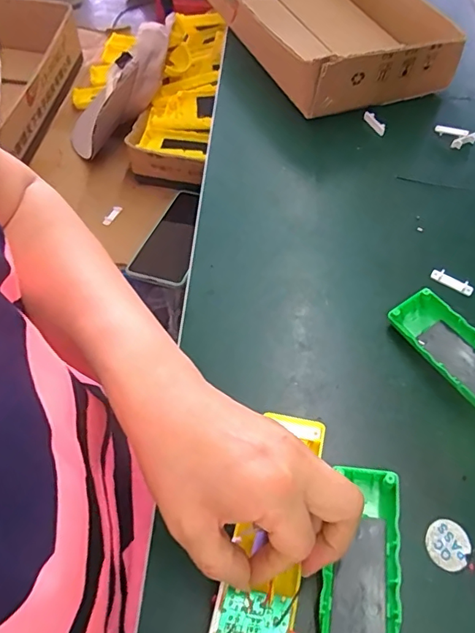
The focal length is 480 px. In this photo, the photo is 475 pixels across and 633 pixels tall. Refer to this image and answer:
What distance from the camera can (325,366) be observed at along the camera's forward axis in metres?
0.37

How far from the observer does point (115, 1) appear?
2.31m

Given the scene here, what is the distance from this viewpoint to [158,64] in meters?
0.70

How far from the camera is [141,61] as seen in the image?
673 millimetres

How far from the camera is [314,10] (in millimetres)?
686

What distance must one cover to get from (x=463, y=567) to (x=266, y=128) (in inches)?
18.05

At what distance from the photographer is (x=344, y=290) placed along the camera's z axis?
40.4cm

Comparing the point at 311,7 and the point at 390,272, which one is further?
the point at 311,7

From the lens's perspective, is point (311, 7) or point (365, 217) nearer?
point (365, 217)

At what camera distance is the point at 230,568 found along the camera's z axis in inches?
9.78

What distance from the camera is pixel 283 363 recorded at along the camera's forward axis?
36.9cm

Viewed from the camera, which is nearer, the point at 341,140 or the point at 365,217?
the point at 365,217

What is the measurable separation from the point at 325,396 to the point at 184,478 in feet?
0.49

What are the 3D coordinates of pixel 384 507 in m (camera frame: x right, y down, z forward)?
(0.093, 0.117, 0.300)

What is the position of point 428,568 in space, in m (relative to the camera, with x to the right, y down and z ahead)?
(0.116, 0.150, 0.289)

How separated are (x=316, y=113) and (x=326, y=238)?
0.18 metres

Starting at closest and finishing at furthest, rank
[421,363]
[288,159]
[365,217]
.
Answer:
[421,363]
[365,217]
[288,159]

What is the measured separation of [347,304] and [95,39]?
846 mm

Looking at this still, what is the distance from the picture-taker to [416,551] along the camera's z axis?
0.29m

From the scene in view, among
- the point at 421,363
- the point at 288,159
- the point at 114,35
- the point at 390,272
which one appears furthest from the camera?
the point at 114,35

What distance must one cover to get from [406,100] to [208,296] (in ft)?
1.19

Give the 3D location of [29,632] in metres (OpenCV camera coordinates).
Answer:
(-0.069, 0.107, 0.190)

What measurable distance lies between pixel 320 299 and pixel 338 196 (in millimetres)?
135
